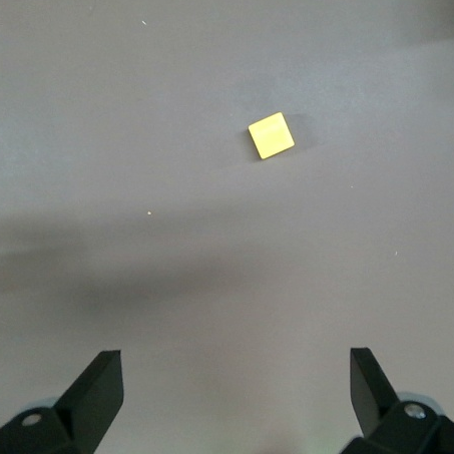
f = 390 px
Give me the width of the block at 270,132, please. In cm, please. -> around 5.0 cm
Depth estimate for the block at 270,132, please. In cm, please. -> around 53.5 cm
